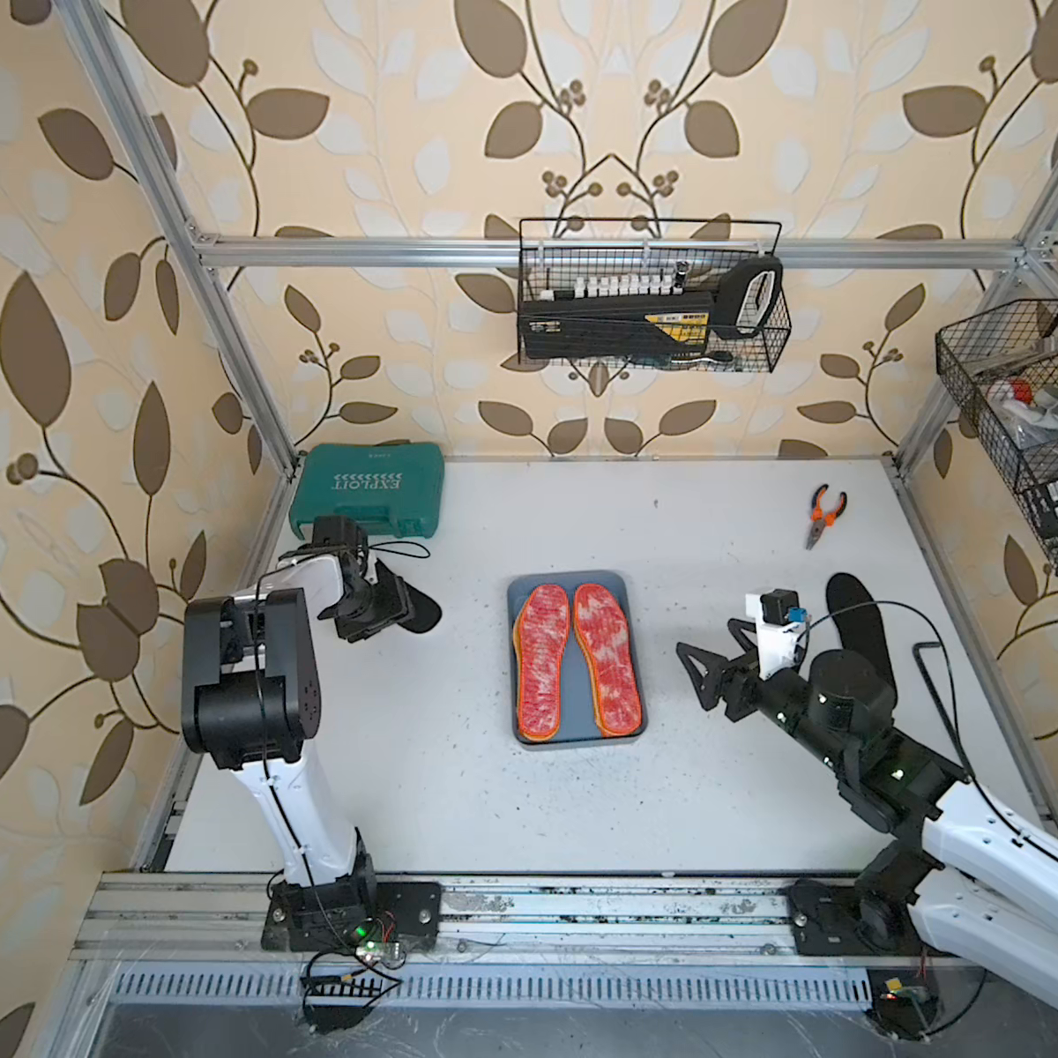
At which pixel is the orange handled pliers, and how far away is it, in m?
(820, 517), 1.131 m
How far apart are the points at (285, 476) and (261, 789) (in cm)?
83.1
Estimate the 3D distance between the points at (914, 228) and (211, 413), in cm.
109.1
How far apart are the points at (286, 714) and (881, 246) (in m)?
0.970
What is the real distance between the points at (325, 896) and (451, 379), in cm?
78.5
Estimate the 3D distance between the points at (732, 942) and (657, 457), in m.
0.798
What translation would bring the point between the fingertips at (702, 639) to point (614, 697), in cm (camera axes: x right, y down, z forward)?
-9.4, 10.3, 12.4
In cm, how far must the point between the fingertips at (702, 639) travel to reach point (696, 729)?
18.8
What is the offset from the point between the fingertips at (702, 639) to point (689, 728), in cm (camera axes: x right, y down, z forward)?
0.9, 14.6, 12.4
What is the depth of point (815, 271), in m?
0.973
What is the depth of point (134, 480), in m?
0.847
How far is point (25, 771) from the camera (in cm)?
66.8
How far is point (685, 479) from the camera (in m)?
1.212
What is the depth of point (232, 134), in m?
0.836
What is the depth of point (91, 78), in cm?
75.7
